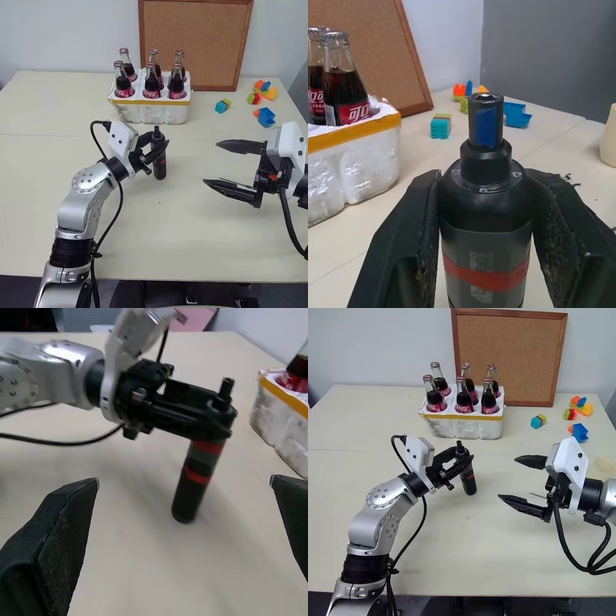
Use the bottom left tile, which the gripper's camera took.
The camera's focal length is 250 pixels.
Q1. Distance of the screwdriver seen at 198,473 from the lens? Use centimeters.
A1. Roughly 25.5 centimeters from the viewpoint.

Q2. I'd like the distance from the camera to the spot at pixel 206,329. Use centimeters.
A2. That's 98.1 centimeters.

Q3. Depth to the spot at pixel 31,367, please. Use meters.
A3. Roughly 0.225 meters.

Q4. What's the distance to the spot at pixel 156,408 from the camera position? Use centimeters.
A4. Estimated at 21.1 centimeters.

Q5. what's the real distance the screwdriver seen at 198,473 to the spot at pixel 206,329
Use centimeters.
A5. Estimated: 91.5 centimeters.

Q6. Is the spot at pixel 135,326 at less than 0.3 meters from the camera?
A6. Yes.

